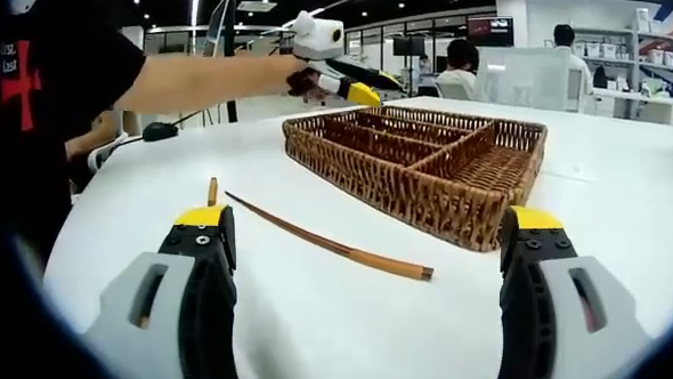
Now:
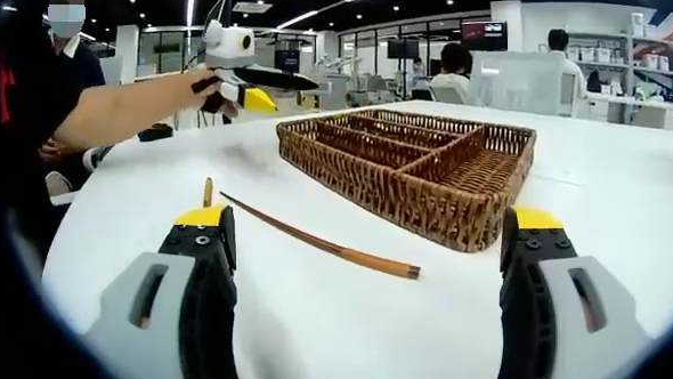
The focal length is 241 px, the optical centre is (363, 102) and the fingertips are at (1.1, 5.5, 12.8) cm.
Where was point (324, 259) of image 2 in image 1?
[331, 260]
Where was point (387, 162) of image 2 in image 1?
[396, 159]
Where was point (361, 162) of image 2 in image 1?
[370, 160]
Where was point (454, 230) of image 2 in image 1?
[468, 228]
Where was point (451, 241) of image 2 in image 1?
[464, 240]
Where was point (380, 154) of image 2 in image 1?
[389, 151]
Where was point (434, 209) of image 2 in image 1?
[446, 207]
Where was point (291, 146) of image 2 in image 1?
[298, 144]
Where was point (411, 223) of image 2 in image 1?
[423, 222]
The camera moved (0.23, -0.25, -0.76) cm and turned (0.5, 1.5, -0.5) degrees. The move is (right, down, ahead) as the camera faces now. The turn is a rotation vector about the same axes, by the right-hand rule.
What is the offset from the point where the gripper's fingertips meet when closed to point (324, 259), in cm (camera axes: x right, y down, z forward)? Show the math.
Match in image 1: (331, 260)
Lens distortion: too large to triangulate
Estimated depth ≈ 15.6 cm
Right of the camera ≈ -3.1 cm
Down from the camera ≈ 12.2 cm
Offset = (right, down, depth) - fingertips = (-3.1, 12.2, 15.6) - (1.1, 5.5, 12.8) = (-4.2, 6.7, 2.8) cm
Would closing now pinch that exact spot? no
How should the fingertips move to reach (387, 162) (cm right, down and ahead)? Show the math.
Match in image 1: (396, 159)
Lens distortion: small
With the camera's turn undone = (396, 159) rotated by (-0.5, -1.5, 0.5) degrees = (389, 161)
Parallax in x = 389 - 387 = 2 px, too small to triangulate
Estimated depth ≈ 31.4 cm
Right of the camera ≈ 3.1 cm
Down from the camera ≈ 8.0 cm
Offset = (right, down, depth) - fingertips = (3.1, 8.0, 31.4) - (1.1, 5.5, 12.8) = (2.0, 2.5, 18.6) cm
Would closing now pinch that exact spot? no
